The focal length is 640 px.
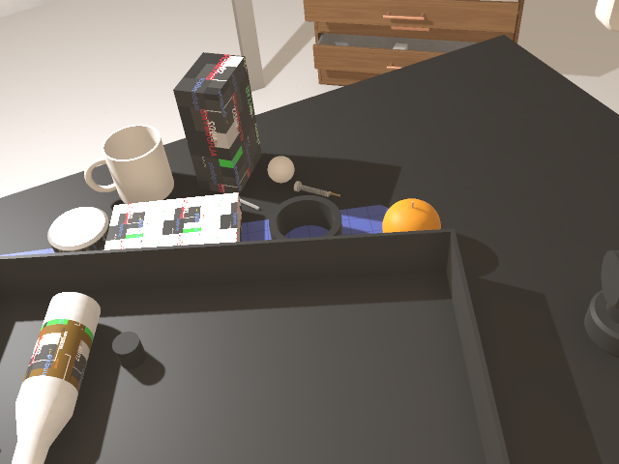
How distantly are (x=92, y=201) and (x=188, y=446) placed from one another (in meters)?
0.449

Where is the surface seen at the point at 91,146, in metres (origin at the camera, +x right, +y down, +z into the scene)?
(-0.801, -0.315, 2.345)

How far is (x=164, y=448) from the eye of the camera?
675 millimetres

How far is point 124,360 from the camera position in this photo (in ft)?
2.405

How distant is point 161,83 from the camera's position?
102.67 inches

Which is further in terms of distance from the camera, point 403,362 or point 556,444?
point 403,362

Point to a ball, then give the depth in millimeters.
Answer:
(280, 169), 934 millimeters

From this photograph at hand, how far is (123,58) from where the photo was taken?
2.778 meters

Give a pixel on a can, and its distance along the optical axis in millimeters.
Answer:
(79, 230), 873 millimeters

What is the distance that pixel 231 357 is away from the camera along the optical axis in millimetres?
748

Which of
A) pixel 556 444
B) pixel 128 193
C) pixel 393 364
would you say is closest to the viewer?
pixel 556 444

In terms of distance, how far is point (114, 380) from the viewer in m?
0.738

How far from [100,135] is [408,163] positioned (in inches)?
67.52

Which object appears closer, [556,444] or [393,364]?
[556,444]

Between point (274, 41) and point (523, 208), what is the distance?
2.091m

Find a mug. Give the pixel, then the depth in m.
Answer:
(134,173), 0.906 m

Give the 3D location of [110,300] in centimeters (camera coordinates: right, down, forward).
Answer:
(-25.6, 8.8, 82.3)

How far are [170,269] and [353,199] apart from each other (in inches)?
11.09

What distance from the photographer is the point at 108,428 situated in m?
0.695

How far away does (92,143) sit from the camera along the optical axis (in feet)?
7.732
